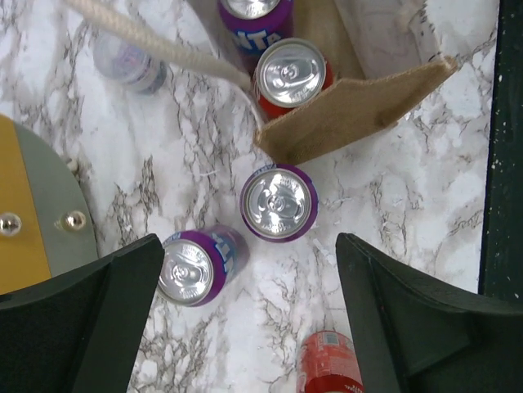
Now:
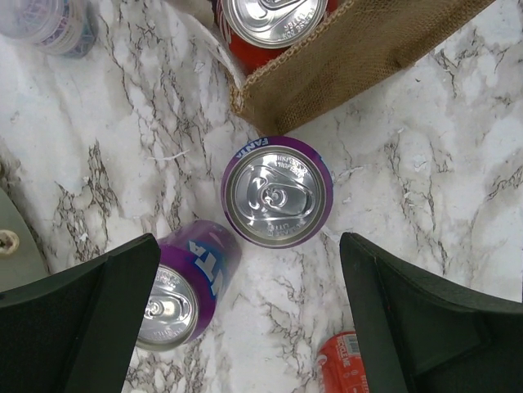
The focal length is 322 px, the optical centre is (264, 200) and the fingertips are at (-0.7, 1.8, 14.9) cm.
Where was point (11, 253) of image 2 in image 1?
[79, 229]
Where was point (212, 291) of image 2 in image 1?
[224, 268]
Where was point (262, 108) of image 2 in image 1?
[276, 145]
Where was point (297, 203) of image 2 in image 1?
[292, 210]
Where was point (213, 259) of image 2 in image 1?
[228, 248]
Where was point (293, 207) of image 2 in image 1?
[288, 212]
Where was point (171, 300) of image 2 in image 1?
[195, 268]
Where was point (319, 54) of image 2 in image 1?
[317, 113]
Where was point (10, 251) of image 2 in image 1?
[79, 227]
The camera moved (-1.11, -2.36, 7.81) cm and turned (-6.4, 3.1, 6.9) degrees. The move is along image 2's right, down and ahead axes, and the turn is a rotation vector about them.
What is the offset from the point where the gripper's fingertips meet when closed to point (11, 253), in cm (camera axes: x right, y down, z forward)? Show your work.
Same point in image 1: (79, 229)
Lens distortion: small
Corrected for the turn = (79, 229) rotated by (6.4, -3.1, -6.9) degrees = (59, 217)
Parallax in x = 59 − 11 = 48 px
Pixels from centre = 59 − 264 = -205 px
Depth = (focal length × move right − pixels from centre × move ahead) ÷ parallax = (322 × (-1.11) − (-205) × 7.81) ÷ 48 = (-357.42 − (-1601.05)) ÷ 48 = 1243.63 ÷ 48 = 25.9 cm
Right of the camera ≈ -20.8 cm
Down from the camera ≈ 4.3 cm
From the fingertips = (right, down, depth) − fingertips = (-20.8, 4.3, 25.9) − (-0.7, 1.8, 14.9) = (-20.1, 2.5, 11.0) cm
Would the fingertips close on that exact spot? no
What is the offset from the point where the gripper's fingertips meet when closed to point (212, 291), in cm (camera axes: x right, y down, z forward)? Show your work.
Same point in image 1: (224, 268)
Lens distortion: small
Corrected for the turn = (224, 268) rotated by (6.4, -3.1, -6.9) degrees = (213, 237)
Parallax in y = 237 − 291 = -54 px
Pixels from centre = 237 − 200 = 37 px
Depth = (focal length × move down − pixels from centre × move ahead) ÷ parallax = (322 × (-2.36) − 37 × 7.81) ÷ (-54) = (-759.92 − 288.97) ÷ (-54) = -1048.89 ÷ (-54) = 19.4 cm
Right of the camera = (x − centre x) × depth ÷ focal length = (212 − 264) × 19.4 ÷ 322 = -3.1 cm
Down from the camera = (y − centre y) × depth ÷ focal length = (291 − 200) × 19.4 ÷ 322 = 5.5 cm
From the fingertips = (right, down, depth) − fingertips = (-3.1, 5.5, 19.4) − (-0.7, 1.8, 14.9) = (-2.4, 3.7, 4.5) cm
Would the fingertips close on that exact spot? no
